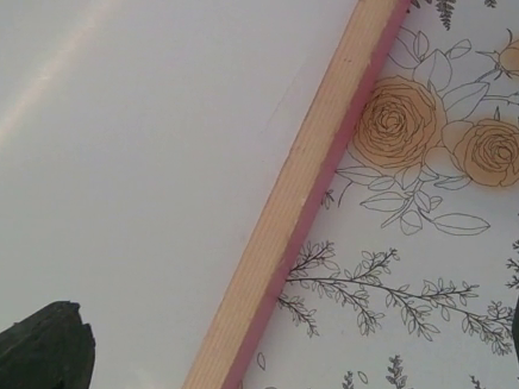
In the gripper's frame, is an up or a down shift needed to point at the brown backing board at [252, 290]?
In the gripper's own frame, the vertical direction toward the brown backing board at [252, 290] is down.
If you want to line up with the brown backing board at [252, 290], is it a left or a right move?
The brown backing board at [252, 290] is positioned to the gripper's left.
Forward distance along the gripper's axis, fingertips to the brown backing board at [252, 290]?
Moving straight along its axis, the tool tip reaches the level of the brown backing board at [252, 290] after 8.6 centimetres.
